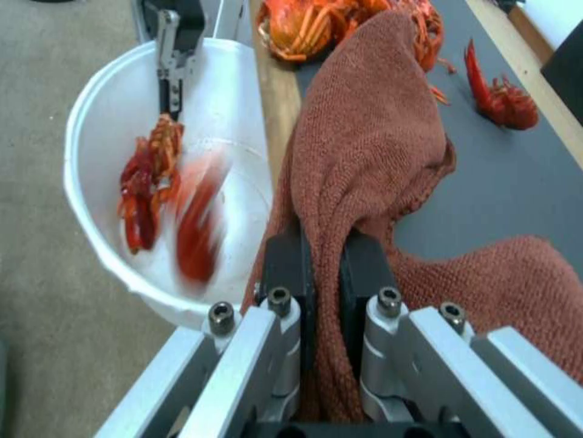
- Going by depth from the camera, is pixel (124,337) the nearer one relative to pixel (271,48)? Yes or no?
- no
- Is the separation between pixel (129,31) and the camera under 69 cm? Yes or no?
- no
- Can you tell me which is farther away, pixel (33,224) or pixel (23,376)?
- pixel (33,224)
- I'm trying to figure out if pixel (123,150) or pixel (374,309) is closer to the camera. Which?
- pixel (374,309)
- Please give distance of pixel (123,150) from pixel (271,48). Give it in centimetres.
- 17.4 cm
